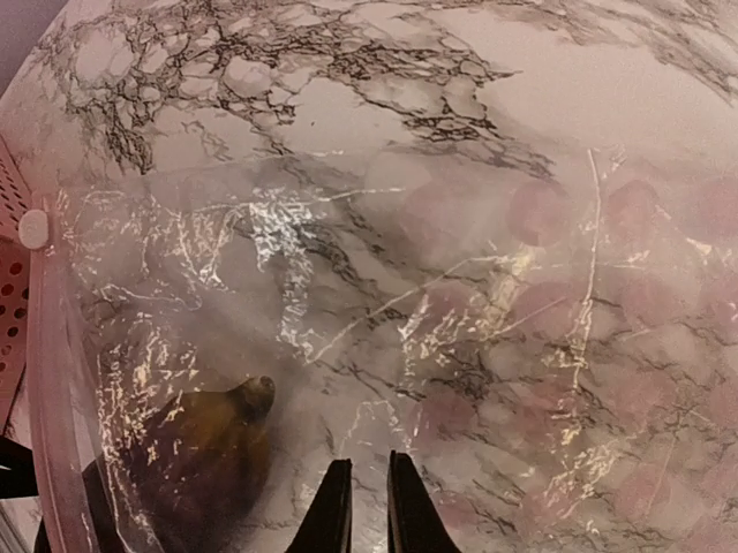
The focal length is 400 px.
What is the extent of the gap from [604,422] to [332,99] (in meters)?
0.18

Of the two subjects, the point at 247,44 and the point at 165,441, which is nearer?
the point at 165,441

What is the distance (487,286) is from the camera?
14.3cm

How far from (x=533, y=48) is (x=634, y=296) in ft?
0.40

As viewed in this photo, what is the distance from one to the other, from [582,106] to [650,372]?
0.378 ft

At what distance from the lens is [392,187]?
16.0 centimetres

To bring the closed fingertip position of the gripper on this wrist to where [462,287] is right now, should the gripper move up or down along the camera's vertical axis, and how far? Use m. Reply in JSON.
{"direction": "up", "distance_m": 0.046}

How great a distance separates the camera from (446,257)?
0.489ft

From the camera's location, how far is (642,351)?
0.12 m

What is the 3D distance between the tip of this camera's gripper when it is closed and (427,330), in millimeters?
64

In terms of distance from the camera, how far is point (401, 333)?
148 mm

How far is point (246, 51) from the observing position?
0.649 feet

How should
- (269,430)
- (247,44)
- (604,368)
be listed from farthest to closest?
1. (247,44)
2. (269,430)
3. (604,368)

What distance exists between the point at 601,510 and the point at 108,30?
1.496ft

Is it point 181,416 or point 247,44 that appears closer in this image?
point 181,416

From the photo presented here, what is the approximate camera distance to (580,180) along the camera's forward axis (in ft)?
0.46

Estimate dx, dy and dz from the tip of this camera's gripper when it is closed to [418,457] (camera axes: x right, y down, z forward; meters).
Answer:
(0.019, 0.018, 0.043)

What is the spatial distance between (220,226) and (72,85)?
23.6 centimetres

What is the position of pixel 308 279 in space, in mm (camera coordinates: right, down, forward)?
(-21, 2, 161)

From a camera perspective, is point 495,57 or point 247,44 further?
point 247,44

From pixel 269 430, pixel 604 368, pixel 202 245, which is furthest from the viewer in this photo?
pixel 202 245

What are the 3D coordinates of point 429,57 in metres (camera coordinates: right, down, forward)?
(0.033, -0.103, 0.168)

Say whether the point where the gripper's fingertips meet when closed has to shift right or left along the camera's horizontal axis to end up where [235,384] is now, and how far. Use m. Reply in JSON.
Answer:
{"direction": "left", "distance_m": 0.055}

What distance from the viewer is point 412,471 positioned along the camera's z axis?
8.2cm

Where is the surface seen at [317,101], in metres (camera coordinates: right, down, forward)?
(-0.020, -0.082, 0.178)

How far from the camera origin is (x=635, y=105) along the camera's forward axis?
0.459 ft

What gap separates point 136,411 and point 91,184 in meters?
0.15
